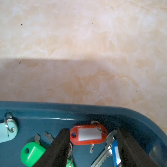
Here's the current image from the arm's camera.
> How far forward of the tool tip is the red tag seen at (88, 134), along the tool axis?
0.8 in
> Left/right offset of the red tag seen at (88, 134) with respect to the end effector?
left by 0.2 in
